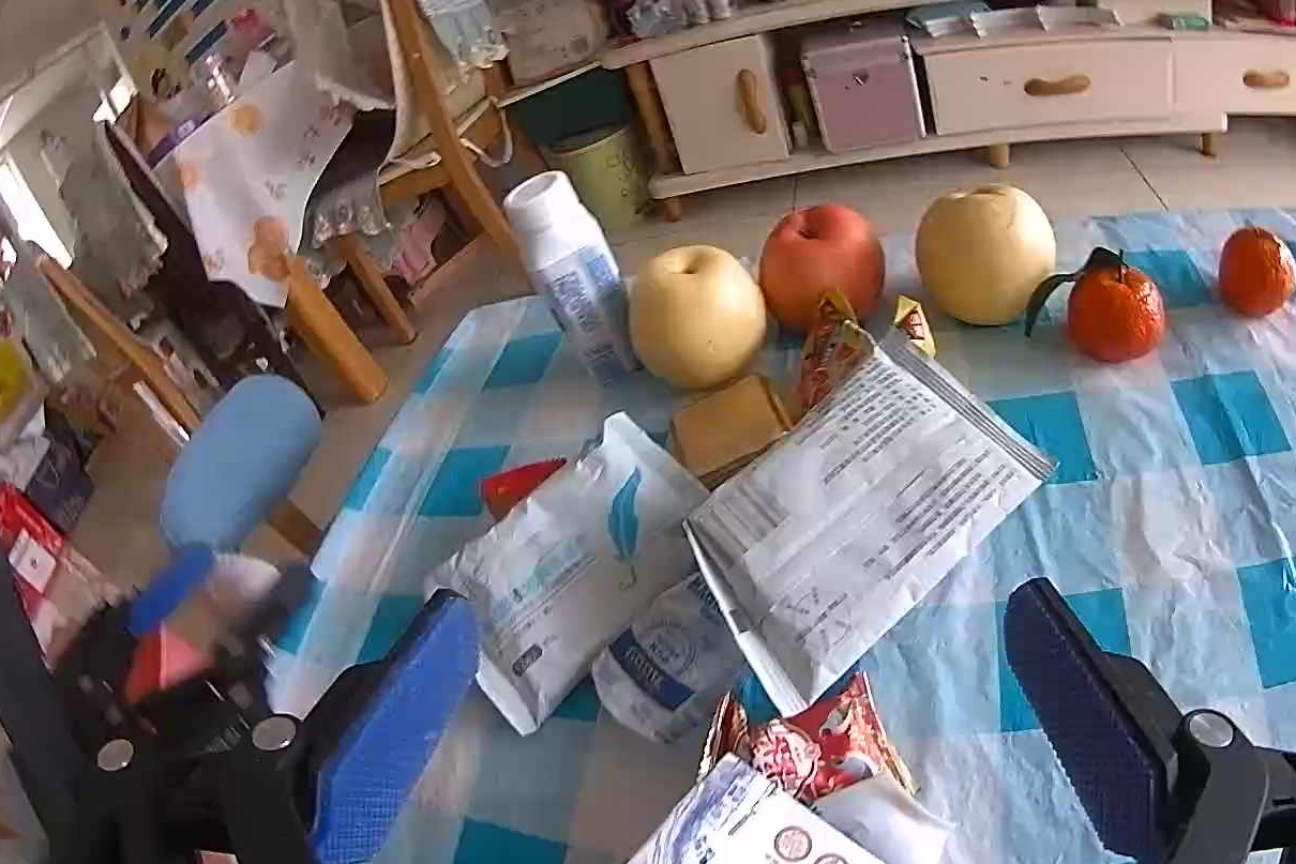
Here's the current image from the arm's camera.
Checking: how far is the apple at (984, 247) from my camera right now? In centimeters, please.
31.6 cm
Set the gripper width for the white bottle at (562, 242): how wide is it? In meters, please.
0.046 m
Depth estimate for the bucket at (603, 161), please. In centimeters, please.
144.4 cm
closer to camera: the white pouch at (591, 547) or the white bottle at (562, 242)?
the white pouch
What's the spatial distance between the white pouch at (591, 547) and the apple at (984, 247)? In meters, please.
0.244 m
